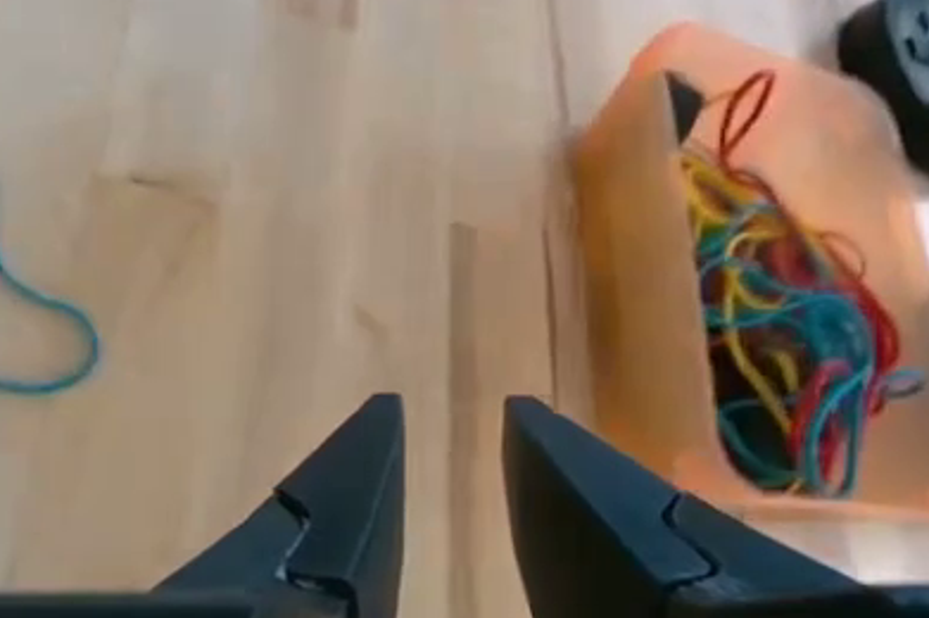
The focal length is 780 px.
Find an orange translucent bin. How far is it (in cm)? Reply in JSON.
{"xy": [820, 143], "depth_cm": 35.5}
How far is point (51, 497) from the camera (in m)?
0.220
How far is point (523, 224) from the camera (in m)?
0.322
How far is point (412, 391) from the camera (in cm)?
27.5
